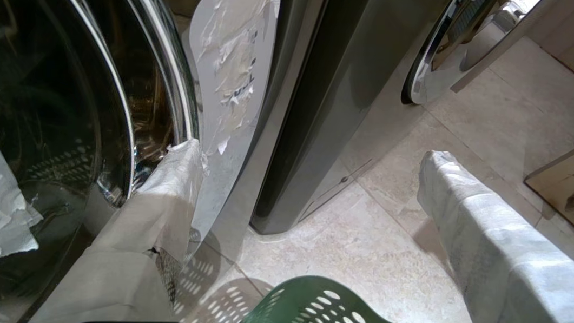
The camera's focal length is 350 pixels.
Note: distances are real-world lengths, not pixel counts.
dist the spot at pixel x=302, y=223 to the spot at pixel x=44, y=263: 53.3 cm
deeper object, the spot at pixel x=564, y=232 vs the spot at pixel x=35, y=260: the spot at pixel x=564, y=232
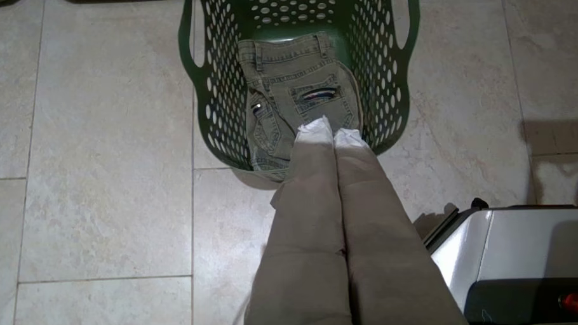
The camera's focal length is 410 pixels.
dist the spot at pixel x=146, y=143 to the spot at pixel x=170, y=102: 9.6 cm
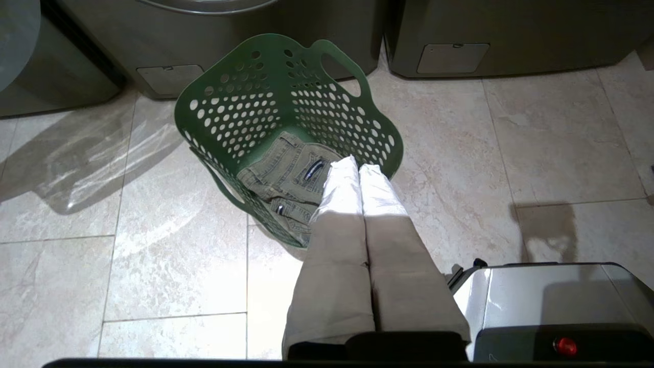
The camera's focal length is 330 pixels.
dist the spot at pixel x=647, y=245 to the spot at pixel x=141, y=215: 121.9 cm
